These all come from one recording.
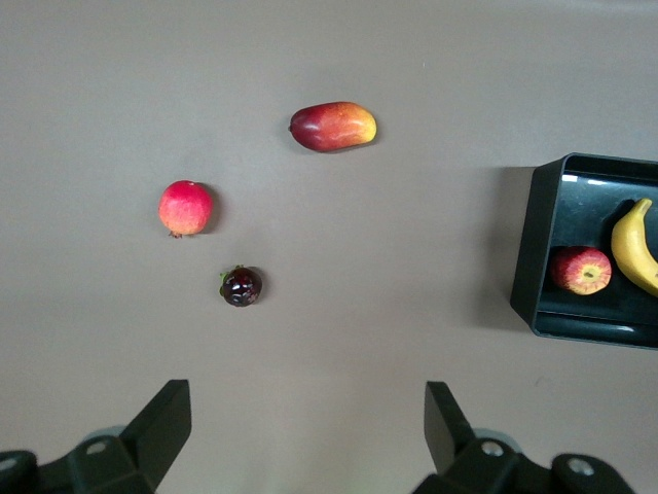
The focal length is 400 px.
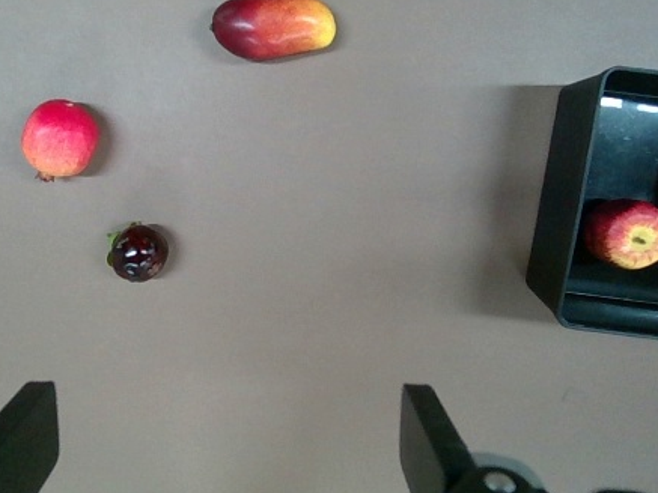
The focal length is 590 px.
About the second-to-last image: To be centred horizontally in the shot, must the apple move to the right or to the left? Left.
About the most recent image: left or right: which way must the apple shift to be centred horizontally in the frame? Left.
